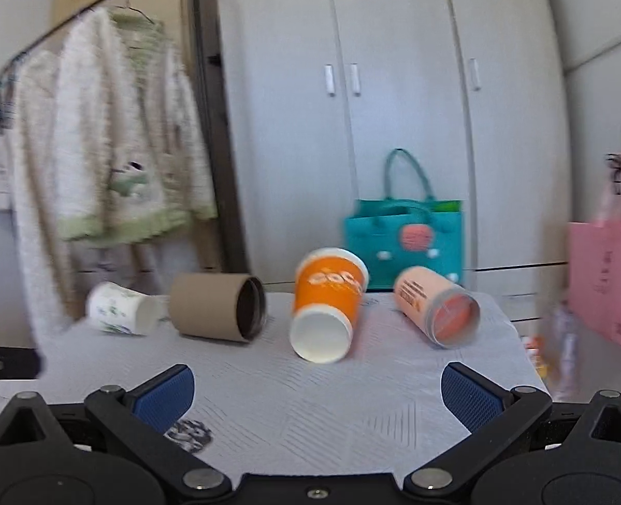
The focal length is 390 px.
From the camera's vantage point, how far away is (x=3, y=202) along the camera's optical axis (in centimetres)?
105.9

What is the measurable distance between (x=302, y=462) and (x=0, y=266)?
59.54 inches

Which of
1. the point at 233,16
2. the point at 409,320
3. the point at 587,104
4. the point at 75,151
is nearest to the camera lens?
the point at 409,320

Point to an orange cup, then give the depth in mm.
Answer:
(328,310), 339 mm

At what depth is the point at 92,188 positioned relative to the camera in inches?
28.79

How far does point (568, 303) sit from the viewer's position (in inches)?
34.47

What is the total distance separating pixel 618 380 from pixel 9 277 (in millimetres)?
2021

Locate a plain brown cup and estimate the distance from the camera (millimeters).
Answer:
(219, 305), 389 millimeters

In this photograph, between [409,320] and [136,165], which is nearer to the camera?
[409,320]

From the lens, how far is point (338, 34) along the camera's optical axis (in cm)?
96.7

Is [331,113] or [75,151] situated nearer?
[75,151]

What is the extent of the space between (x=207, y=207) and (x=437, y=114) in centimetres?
69.8

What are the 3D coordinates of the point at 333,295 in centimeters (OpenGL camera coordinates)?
(2.2, -4.1, -36.8)

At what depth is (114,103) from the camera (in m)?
0.777

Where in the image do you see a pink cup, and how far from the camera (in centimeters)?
(436, 305), 34.1 centimeters

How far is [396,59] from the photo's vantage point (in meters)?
0.964

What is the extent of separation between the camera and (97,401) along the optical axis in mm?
75

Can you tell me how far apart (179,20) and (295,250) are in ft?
2.946

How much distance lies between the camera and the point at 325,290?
1.227ft

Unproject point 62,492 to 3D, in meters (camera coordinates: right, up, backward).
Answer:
(-0.040, -0.037, -0.043)
